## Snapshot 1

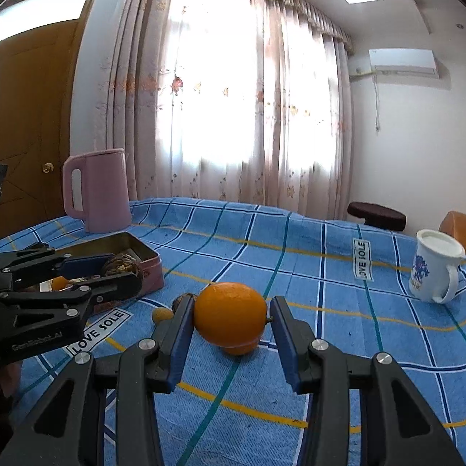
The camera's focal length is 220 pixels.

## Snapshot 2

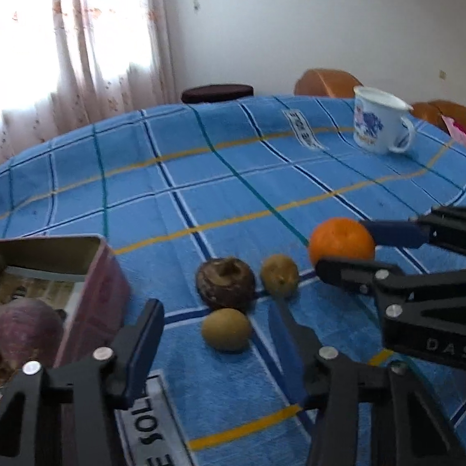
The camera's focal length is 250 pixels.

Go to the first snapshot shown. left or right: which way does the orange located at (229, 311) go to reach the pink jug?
left
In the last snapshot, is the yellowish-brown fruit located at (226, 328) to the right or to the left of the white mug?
left
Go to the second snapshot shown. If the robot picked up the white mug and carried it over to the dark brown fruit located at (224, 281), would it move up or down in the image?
down
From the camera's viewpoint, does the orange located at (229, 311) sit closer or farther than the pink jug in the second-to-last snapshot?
closer
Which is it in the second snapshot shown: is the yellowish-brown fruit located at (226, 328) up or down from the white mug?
down
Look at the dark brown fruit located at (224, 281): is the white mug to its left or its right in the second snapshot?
right
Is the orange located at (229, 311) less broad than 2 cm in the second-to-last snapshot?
No
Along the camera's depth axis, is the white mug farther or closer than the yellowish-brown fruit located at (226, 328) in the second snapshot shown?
farther
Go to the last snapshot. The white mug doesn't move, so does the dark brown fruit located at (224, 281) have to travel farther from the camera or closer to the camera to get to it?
farther
